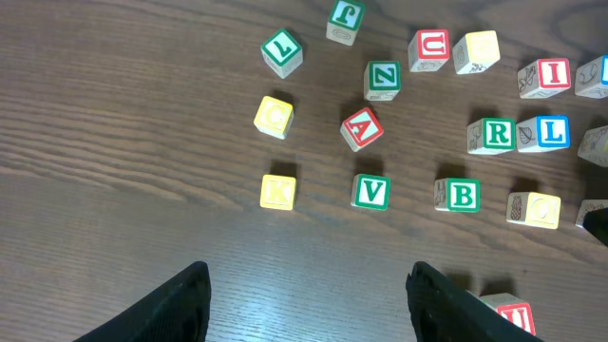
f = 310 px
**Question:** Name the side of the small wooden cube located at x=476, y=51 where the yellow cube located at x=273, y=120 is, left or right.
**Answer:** left

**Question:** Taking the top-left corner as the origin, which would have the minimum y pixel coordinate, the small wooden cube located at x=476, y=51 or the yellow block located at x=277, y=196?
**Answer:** the small wooden cube

